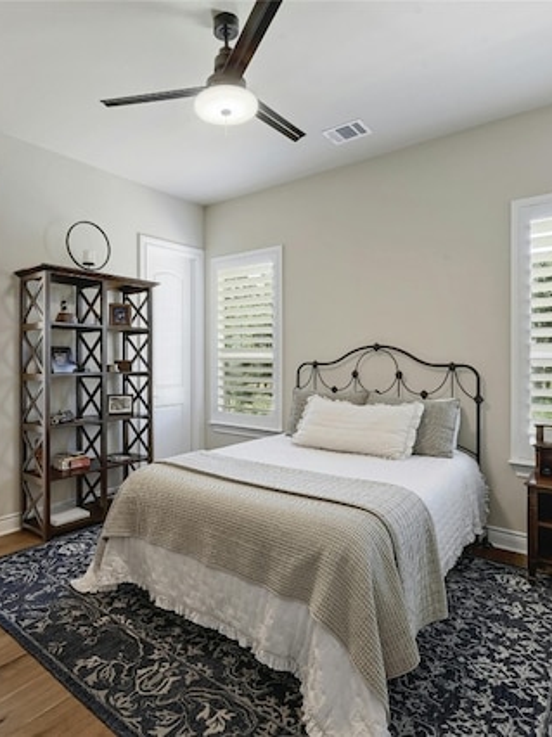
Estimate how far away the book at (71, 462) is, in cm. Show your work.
Opposite edges: (52, 463), (91, 461)
Actual size ≈ 29.9 cm
Size in pixels = √((91 − 52)² + (463 − 461)²) = 39 px
Focal length ≈ 480 px
Distance from the camera = focal length × actual size ÷ size in pixels = 480 × 29.9 ÷ 39 = 368.0 cm
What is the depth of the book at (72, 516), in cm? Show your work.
Opposite edges: (50, 523), (89, 511)
Actual size ≈ 31.9 cm
Size in pixels = √((89 − 50)² + (523 − 511)²) = 41 px
Distance from the camera = focal length × actual size ÷ size in pixels = 480 × 31.9 ÷ 41 = 373.5 cm
